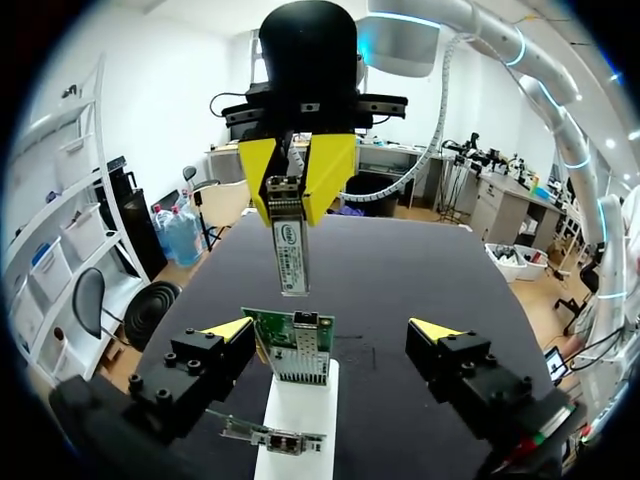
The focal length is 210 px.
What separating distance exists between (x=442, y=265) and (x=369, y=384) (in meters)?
0.304

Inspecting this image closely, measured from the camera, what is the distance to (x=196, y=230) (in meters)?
1.483

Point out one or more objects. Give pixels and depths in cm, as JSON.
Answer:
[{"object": "green board", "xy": [295, 348], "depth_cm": 15.5}, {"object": "small metal socket", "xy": [308, 320], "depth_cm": 12.7}]

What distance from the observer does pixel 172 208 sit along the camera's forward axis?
1326mm

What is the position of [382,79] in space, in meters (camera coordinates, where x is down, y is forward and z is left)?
(-2.134, 2.040, -0.681)

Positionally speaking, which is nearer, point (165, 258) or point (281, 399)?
point (281, 399)

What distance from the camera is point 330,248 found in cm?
45.2

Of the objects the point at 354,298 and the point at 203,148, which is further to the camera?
the point at 203,148

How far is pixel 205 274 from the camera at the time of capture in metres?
0.364

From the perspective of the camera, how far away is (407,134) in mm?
2361

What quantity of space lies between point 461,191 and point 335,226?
211.5cm

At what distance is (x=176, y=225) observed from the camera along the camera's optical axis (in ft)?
4.356

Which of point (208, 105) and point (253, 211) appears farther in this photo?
point (208, 105)

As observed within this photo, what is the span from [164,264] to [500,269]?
9.336 ft

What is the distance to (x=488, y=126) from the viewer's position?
189.7 cm

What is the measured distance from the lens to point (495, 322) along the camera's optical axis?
274 mm

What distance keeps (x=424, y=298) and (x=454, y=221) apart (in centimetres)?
237.3

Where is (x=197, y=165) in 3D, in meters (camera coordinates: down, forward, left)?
(-1.002, 2.149, 1.677)
